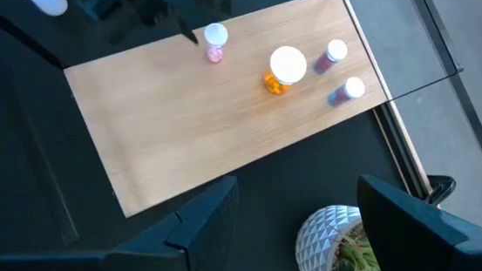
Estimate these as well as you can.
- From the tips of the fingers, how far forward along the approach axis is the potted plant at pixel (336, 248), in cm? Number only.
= 16.2
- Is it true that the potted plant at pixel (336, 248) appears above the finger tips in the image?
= no
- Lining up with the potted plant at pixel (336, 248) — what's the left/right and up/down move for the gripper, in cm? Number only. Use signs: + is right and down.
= (+5.4, +16.4)
